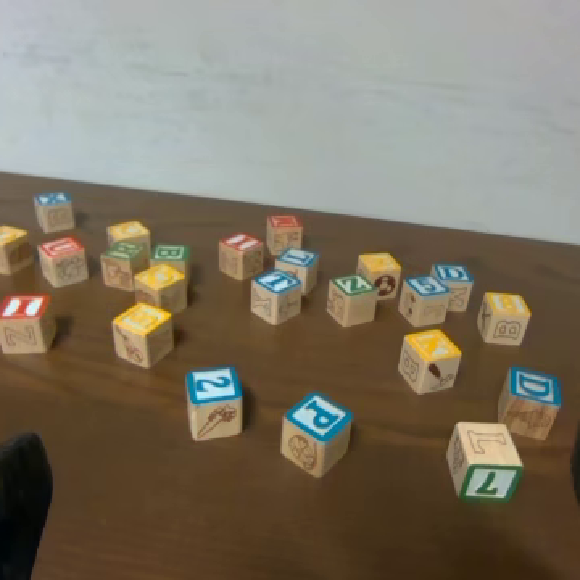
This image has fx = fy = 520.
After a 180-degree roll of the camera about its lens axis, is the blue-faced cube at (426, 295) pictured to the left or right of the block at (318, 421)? Left
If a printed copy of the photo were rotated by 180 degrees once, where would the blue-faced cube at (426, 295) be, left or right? Left
